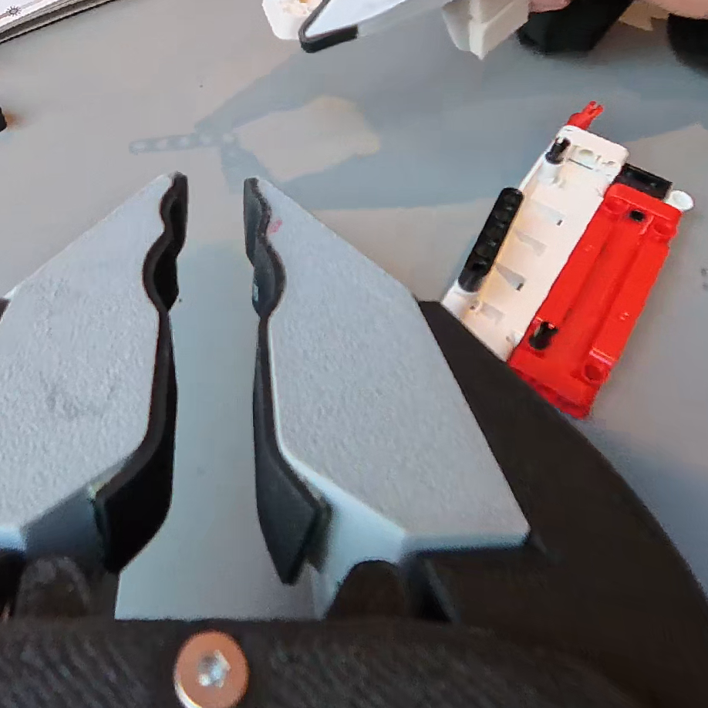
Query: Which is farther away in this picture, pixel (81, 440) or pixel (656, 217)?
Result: Pixel (656, 217)
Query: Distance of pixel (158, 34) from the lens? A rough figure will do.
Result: 24 cm
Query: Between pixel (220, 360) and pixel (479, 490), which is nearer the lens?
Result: Pixel (479, 490)
